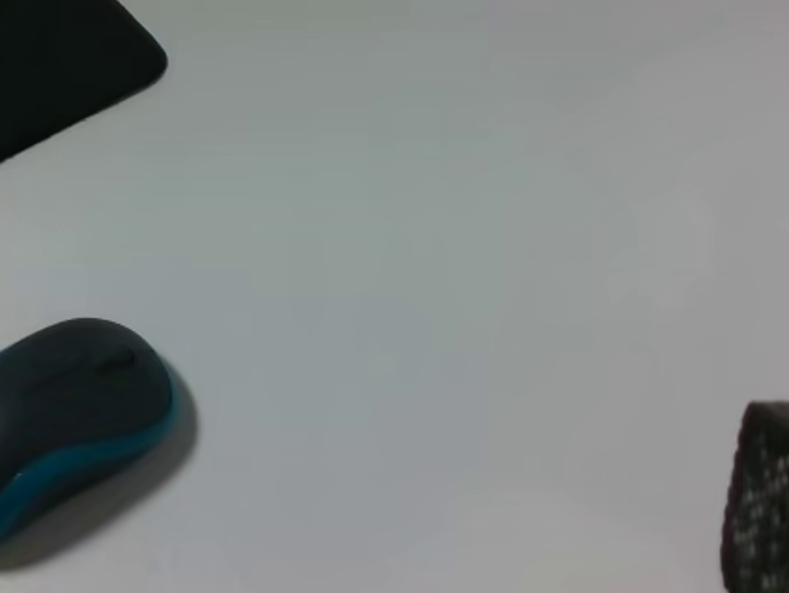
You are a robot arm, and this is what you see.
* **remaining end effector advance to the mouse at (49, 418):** 0.22 m
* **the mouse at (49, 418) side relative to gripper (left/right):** Left
